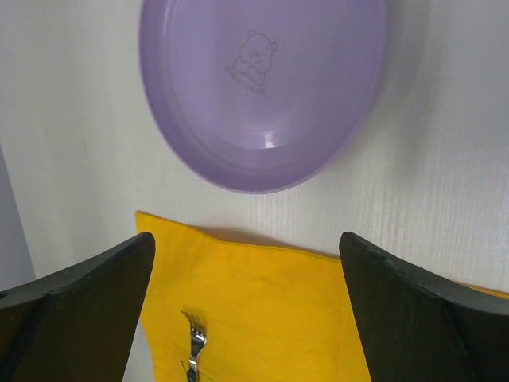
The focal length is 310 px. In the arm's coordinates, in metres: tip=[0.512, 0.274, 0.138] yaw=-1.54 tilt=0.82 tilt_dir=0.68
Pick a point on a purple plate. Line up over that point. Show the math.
Purple plate: pixel (260, 87)
Spot straight below the gripper: (323, 192)
Error right in the picture ≈ -0.053 m
Error up in the picture ≈ 0.077 m
Picture right, in the arm's axes = (cos(yaw), sin(yaw)) = (cos(-1.54), sin(-1.54)) = (0.031, -1.000)
Picture up, in the arm's axes = (-sin(yaw), cos(yaw)) = (1.000, 0.031)
Move = error right × picture right + error up × picture up = -0.053 × (0.031, -1.000) + 0.077 × (1.000, 0.031) = (0.075, 0.055) m
Goal = tip + move = (0.512, 0.274) + (0.075, 0.055) = (0.587, 0.329) m
Length of the move = √(0.075² + 0.055²) = 0.093 m
Already lined up (within 0.02 m)? 0.093 ≥ 0.02, so no
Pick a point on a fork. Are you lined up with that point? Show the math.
Fork: pixel (199, 333)
Spot straight below the gripper: (323, 192)
Error right in the picture ≈ -0.141 m
Error up in the picture ≈ -0.193 m
Picture right, in the arm's axes = (cos(yaw), sin(yaw)) = (cos(-1.54), sin(-1.54)) = (0.031, -1.000)
Picture up, in the arm's axes = (-sin(yaw), cos(yaw)) = (1.000, 0.031)
Move = error right × picture right + error up × picture up = -0.141 × (0.031, -1.000) + (-0.193) × (1.000, 0.031) = (-0.197, 0.135) m
Goal = tip + move = (0.512, 0.274) + (-0.197, 0.135) = (0.315, 0.409) m
Length of the move = √((-0.197)² + 0.135²) = 0.239 m
Lined up (within 0.02 m)? 0.239 ≥ 0.02, so no
